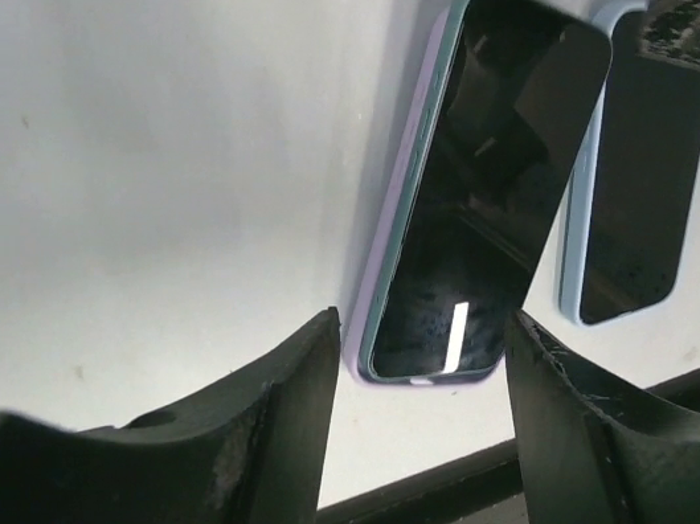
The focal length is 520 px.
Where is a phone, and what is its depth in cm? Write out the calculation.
Position in the image: (515, 70)
Edge pixels: (401, 383), (537, 1)
Span in pixels = sqrt((537 - 401)^2 + (383 - 1)^2) = 405 px
Real span ≈ 14.9 cm
Depth = focal length * real span / span in pixels = 520 * 14.9 / 405 = 19.1 cm
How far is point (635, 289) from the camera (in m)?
0.268
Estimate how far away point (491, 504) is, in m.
0.294
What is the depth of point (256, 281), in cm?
18.2
